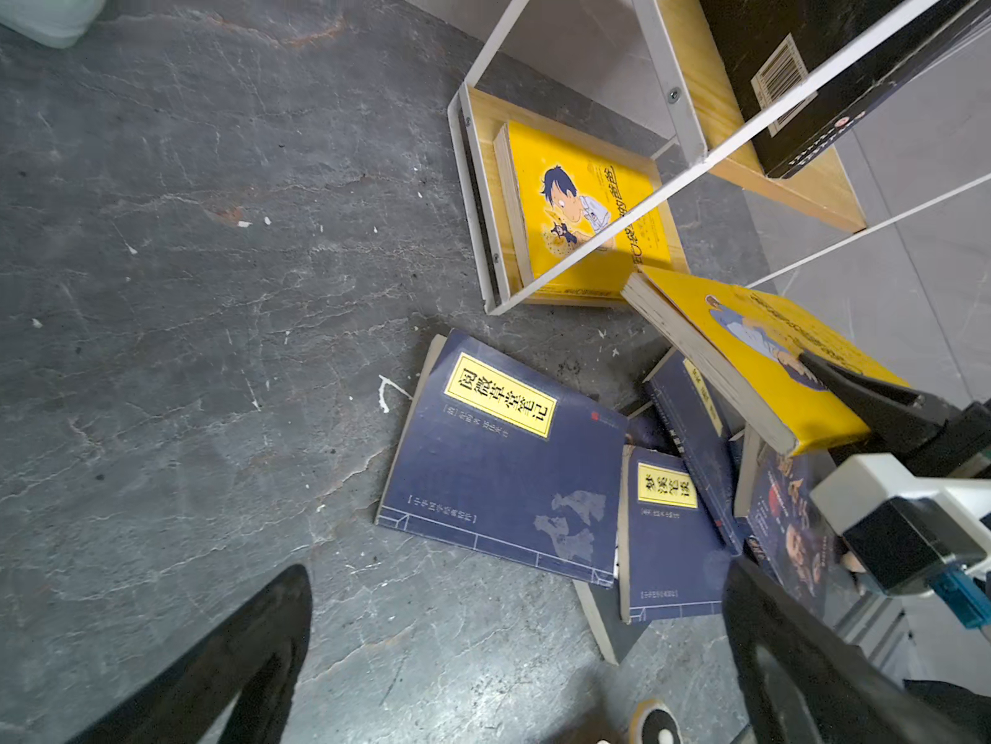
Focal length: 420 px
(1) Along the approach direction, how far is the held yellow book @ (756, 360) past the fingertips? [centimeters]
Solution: About 14.8 cm.
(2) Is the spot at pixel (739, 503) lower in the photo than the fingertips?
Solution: No.
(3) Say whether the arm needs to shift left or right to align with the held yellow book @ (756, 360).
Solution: Right.
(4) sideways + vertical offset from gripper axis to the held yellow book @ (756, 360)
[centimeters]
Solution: Right 13.8 cm / down 2.2 cm.
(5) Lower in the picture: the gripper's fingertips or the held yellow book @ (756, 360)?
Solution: The gripper's fingertips.
